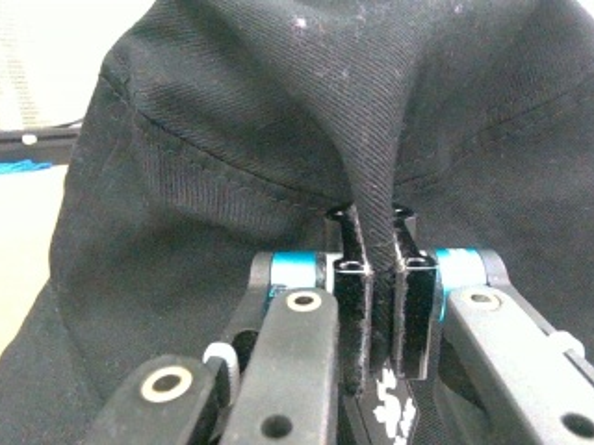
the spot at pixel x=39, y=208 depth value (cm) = 148.3
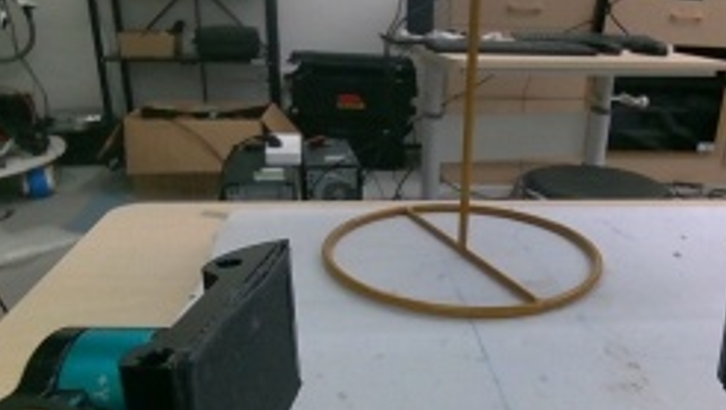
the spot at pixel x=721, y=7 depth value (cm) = 251.7
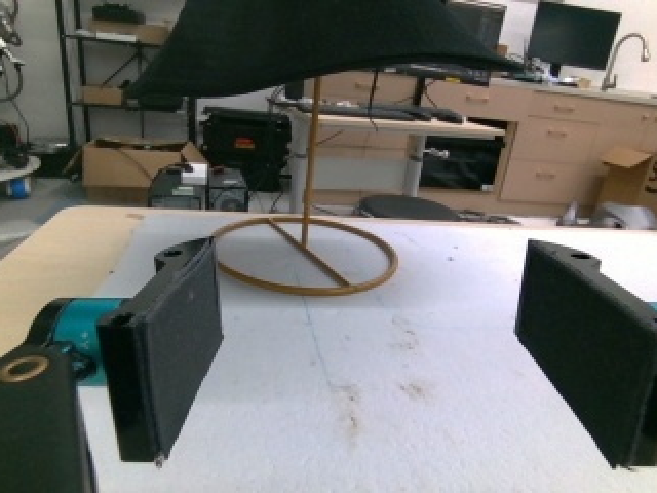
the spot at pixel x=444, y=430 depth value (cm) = 20.4
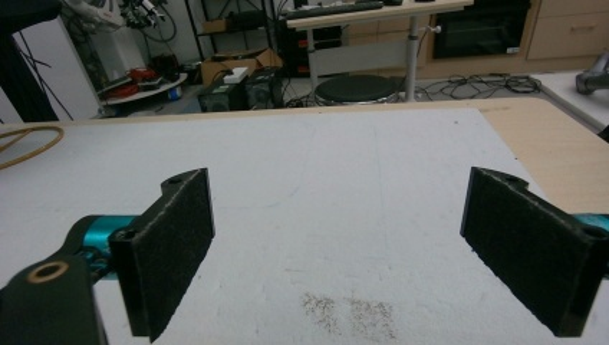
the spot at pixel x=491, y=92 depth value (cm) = 208.6
